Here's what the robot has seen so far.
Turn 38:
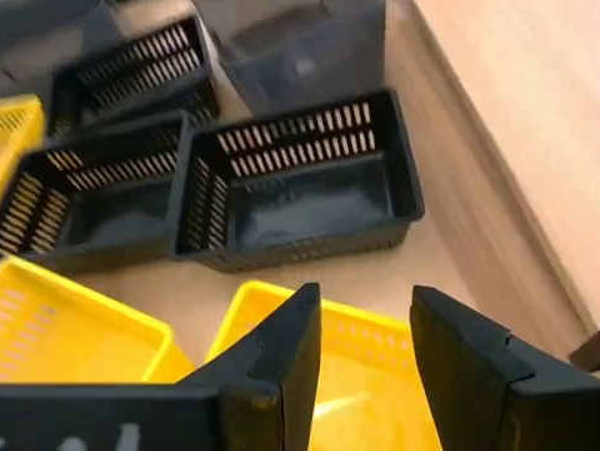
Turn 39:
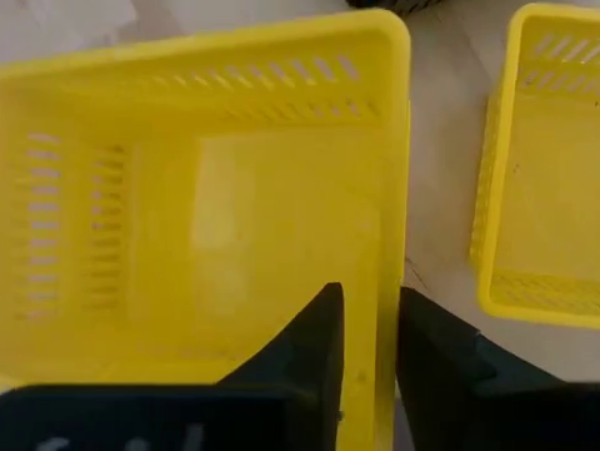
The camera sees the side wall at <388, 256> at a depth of 9.6 cm.
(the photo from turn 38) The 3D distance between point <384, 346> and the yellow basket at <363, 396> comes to 4.2 cm.
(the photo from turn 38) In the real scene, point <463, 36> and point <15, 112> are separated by 41.0 cm, point to point.
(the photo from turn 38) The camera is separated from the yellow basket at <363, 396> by 23.1 cm.
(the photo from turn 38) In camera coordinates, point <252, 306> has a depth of 22.4 cm.
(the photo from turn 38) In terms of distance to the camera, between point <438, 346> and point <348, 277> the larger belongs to point <348, 277>.
